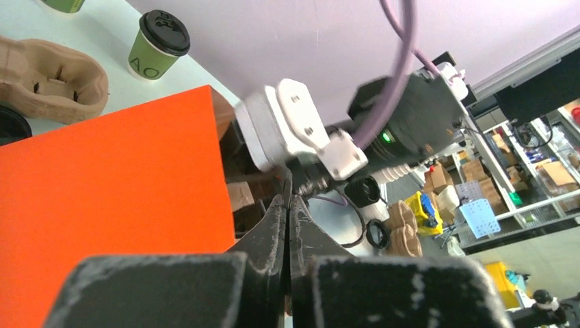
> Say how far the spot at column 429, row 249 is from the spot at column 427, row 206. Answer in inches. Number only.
19.5
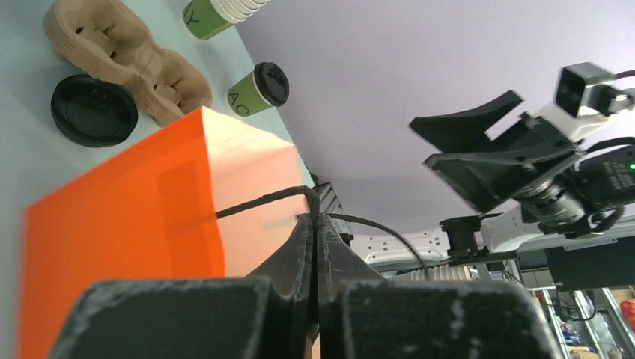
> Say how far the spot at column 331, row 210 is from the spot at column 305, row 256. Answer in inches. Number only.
32.2
